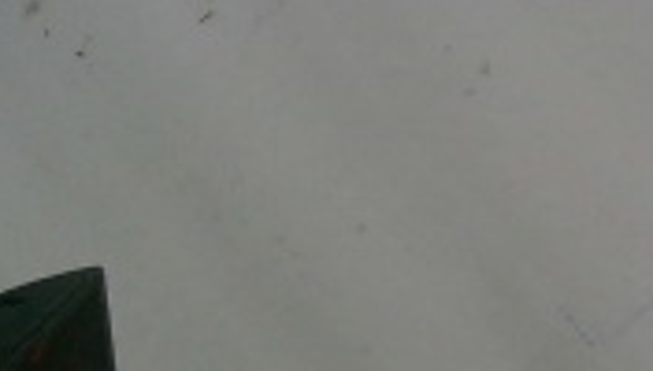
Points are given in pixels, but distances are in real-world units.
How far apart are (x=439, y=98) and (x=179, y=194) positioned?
81 millimetres

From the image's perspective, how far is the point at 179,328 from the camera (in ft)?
0.780

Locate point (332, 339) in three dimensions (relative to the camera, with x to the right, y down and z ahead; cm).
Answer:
(0.2, 4.4, 22.6)

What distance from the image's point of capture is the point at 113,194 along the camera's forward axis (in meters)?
0.249

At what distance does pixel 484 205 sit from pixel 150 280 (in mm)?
100

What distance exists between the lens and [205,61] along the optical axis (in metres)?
0.249

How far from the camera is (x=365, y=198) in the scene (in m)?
0.231

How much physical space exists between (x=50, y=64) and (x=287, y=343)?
114mm

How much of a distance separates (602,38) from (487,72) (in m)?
0.033

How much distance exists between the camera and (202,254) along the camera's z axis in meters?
0.240

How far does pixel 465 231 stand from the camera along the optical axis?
222 mm

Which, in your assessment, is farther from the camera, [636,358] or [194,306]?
[194,306]

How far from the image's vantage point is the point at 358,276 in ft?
0.747

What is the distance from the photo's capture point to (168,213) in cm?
24.4

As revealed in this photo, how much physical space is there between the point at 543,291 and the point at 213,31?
12.4 cm

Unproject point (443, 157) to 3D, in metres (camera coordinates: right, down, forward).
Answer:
(0.033, -0.008, 0.227)

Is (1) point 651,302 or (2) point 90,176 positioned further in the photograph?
(2) point 90,176

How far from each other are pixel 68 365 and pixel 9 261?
0.182 meters

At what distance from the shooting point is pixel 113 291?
0.244 meters

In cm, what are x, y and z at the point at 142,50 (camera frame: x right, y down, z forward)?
(-5.5, -4.0, 25.5)
